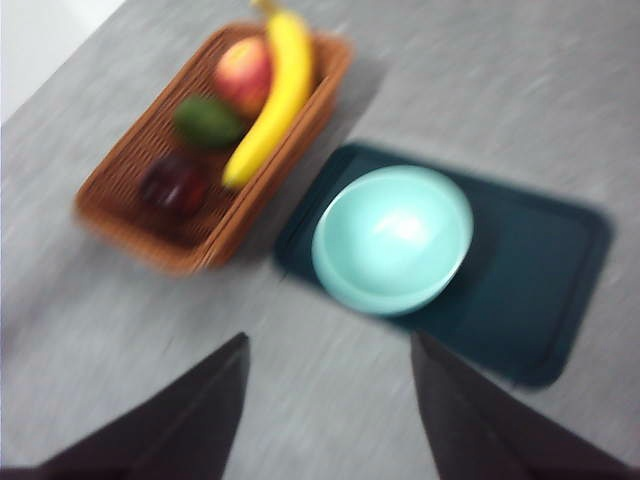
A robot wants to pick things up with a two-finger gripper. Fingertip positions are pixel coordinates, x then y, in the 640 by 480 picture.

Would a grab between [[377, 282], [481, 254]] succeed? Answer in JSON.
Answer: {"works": false, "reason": "slips"}

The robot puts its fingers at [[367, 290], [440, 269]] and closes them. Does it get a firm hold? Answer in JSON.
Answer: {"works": false, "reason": "too_narrow"}

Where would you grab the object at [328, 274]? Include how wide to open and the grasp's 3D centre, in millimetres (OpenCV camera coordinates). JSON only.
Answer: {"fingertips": [[402, 249], [479, 228]], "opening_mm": 65, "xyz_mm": [94, 1, 379]}

